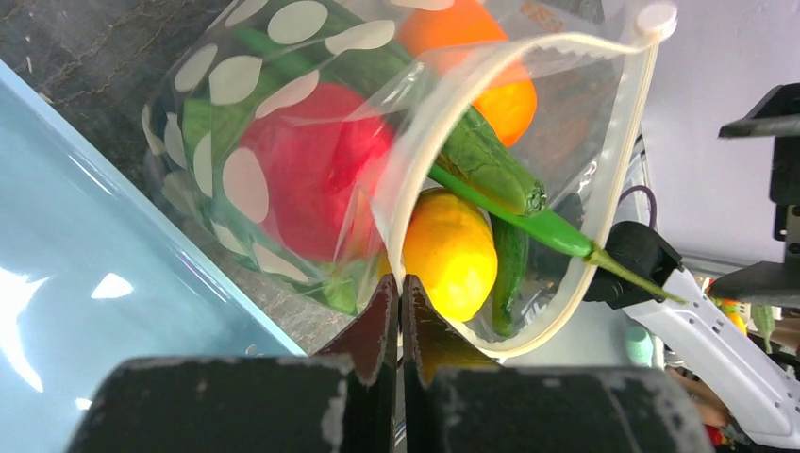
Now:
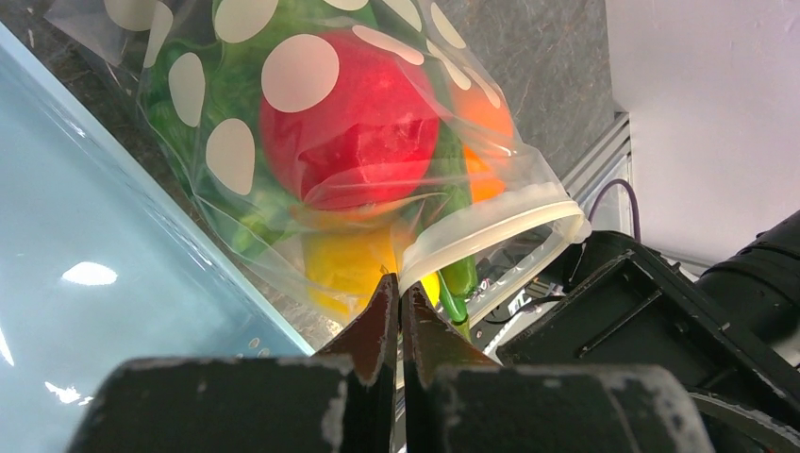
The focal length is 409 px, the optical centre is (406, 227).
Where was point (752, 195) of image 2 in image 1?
hidden
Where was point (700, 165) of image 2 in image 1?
[718, 159]
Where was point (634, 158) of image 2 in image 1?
[648, 156]
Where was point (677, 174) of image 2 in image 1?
[695, 170]
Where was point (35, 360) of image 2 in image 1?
[39, 366]
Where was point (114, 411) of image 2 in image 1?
on the gripper
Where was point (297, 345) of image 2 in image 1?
[286, 347]
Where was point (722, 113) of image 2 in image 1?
[735, 103]
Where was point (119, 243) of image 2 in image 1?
[116, 254]
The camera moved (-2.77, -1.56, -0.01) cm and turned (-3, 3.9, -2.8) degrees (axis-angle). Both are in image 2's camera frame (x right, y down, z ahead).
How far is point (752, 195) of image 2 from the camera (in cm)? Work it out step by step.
Match in image 1: hidden, so can't triangulate
Depth by eye ≈ 61.1 cm
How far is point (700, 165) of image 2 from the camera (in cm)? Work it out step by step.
Match in image 1: (718, 159)
Lens distortion: small
With the camera's turn undone = (718, 159) rotated by (3, -3.9, 2.8) degrees = (682, 155)
Shift in x = 682 − 700 = -18 px
Pixels from centre = 682 − 406 = 276 px
Depth = (focal length × move right − pixels from centre × move ahead) / shift = (409 × (-2.77) − 276 × (-0.01)) / (-18) = (-1132.93 − (-2.76)) / (-18) = -1130.17 / (-18) = 62.8 cm
